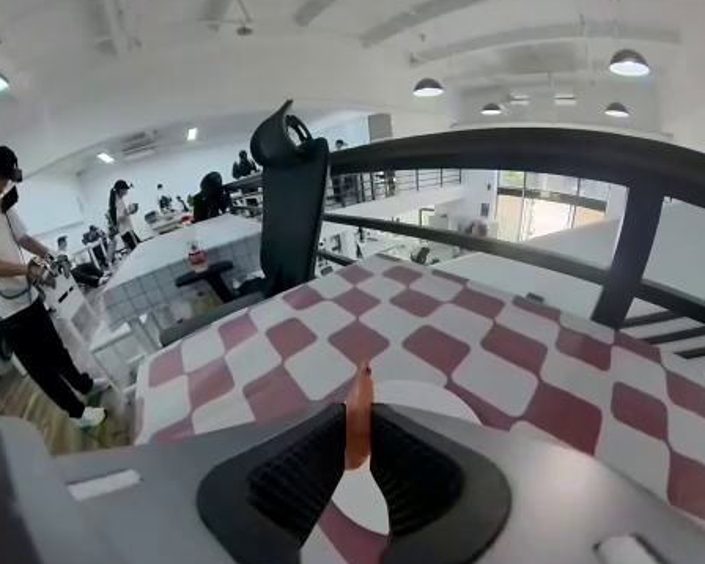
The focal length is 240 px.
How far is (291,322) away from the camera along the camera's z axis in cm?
40.1

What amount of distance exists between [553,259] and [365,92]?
5.157m

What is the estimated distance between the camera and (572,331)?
27.1 centimetres

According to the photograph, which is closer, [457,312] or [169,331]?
[457,312]

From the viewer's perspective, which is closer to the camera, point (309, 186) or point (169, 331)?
point (169, 331)

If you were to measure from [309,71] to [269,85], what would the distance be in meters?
0.763

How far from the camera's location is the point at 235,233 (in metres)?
1.083

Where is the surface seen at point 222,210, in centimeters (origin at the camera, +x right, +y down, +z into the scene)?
(-128.2, -70.8, 214.6)

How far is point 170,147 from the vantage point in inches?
153.19

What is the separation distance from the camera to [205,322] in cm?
43.5

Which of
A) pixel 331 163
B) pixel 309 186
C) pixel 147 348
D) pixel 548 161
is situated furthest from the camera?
pixel 147 348

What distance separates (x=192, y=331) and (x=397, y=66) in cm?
593.5

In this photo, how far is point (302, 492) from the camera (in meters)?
0.068

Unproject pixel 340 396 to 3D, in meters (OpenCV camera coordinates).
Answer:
(-0.014, 0.132, 0.259)

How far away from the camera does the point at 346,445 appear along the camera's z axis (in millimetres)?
98

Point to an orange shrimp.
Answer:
(356, 418)

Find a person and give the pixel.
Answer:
[13,292]

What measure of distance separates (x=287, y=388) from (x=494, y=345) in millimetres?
278

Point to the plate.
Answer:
(446, 411)

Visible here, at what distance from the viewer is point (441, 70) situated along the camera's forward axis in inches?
165.74
